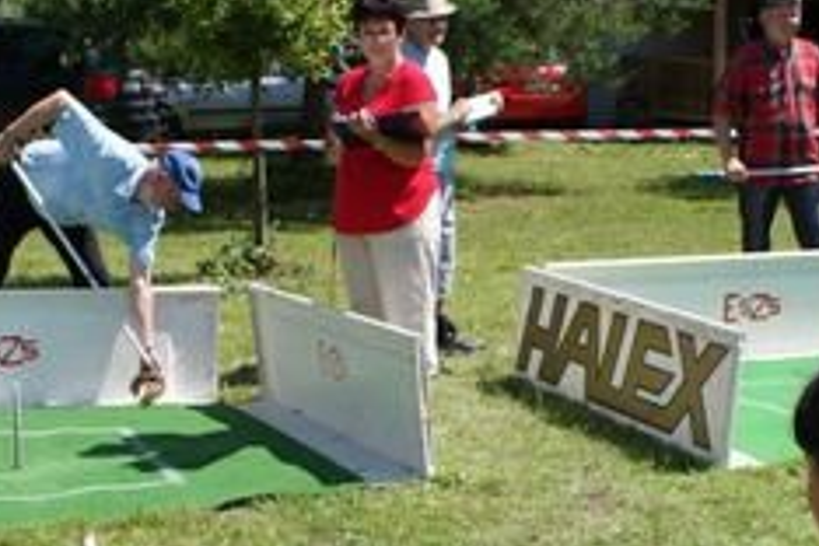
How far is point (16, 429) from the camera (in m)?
8.500
